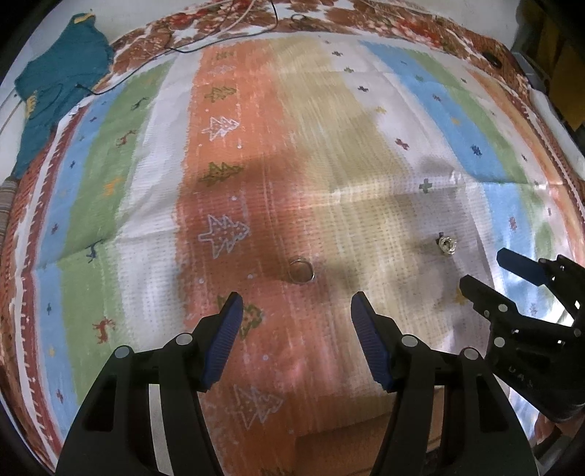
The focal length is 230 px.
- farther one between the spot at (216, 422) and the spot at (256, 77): the spot at (256, 77)
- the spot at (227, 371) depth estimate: 14 cm
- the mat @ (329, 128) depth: 22 cm
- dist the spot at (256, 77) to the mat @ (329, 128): 14 cm
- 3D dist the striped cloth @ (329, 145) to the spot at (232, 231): 12 cm
